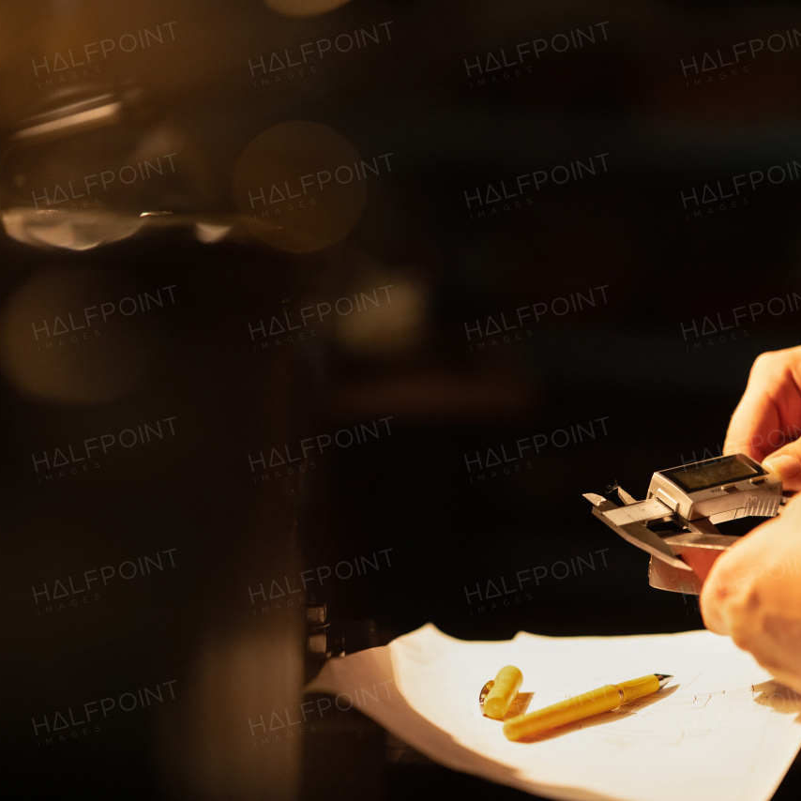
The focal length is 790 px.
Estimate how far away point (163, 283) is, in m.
0.411
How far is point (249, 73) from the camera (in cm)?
66.4
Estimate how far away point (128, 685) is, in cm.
37.0
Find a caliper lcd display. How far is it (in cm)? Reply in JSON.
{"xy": [711, 474], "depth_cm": 46.3}
